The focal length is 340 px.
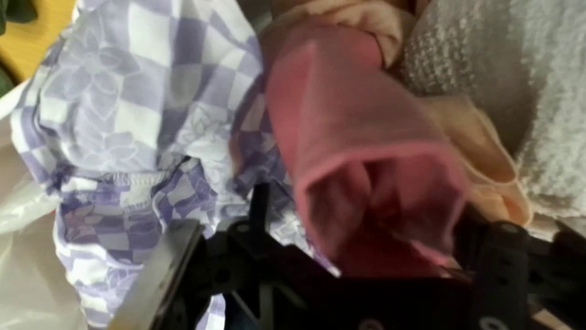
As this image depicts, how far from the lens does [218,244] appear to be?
0.375 feet

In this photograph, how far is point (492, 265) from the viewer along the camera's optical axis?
8.8 centimetres

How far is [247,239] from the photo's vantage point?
109 millimetres

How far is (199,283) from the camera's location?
4.08 inches

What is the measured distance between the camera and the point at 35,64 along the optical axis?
307 millimetres

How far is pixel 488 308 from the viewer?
0.242 ft

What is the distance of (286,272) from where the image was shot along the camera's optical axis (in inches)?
3.58

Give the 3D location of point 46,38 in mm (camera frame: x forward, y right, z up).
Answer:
(294, -216, 112)

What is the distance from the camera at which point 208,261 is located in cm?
10.8
